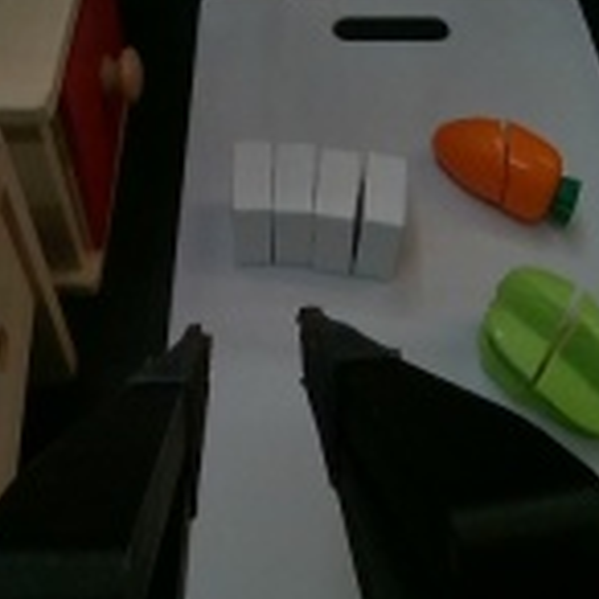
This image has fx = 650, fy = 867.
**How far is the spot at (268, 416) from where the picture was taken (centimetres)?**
Approx. 30.7 cm.

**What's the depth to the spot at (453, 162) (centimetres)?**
Approx. 35.8 cm.

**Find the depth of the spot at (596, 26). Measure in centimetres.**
Approx. 43.5 cm.

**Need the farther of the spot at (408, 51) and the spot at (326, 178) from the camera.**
The spot at (408, 51).

